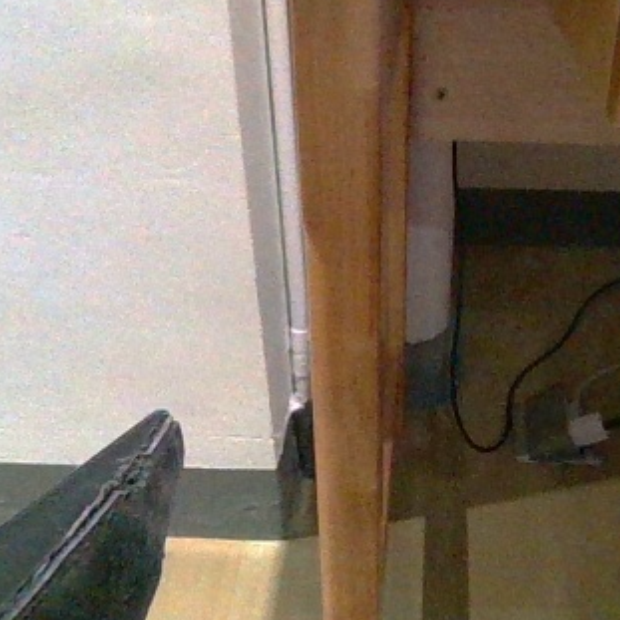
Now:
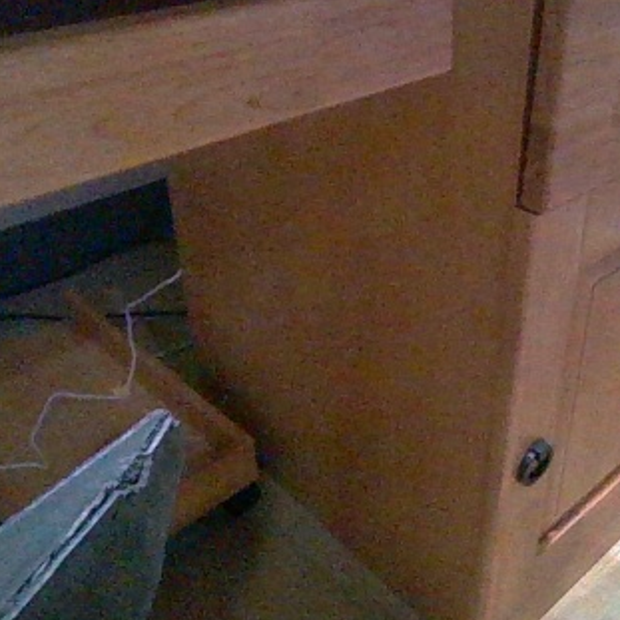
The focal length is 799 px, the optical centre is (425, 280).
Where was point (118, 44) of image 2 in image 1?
moved
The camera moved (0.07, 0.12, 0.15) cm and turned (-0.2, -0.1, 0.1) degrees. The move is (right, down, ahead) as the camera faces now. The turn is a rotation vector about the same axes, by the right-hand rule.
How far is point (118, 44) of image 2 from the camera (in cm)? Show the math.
In image 1: it moved, so can't triangulate
Depth by eye ≈ 27.7 cm
